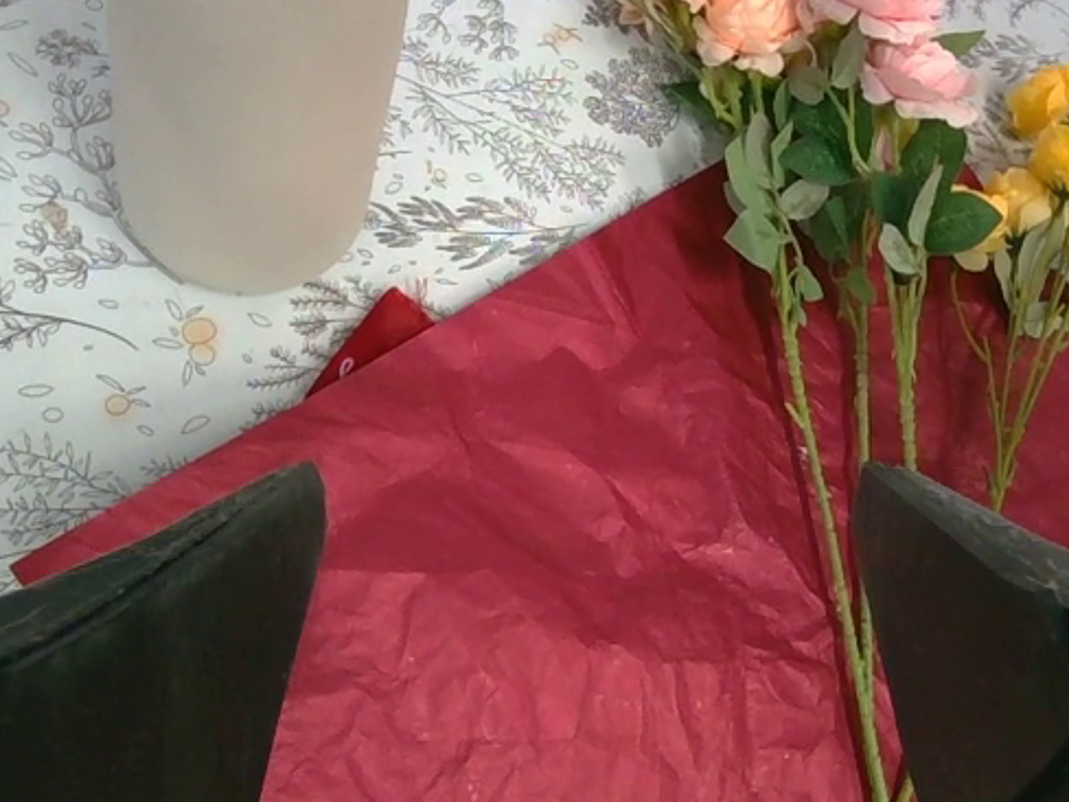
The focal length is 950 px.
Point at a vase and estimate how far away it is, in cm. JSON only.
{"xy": [257, 75], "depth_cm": 25.7}
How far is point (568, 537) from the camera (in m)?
0.41
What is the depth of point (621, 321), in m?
0.46
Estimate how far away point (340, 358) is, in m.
0.39
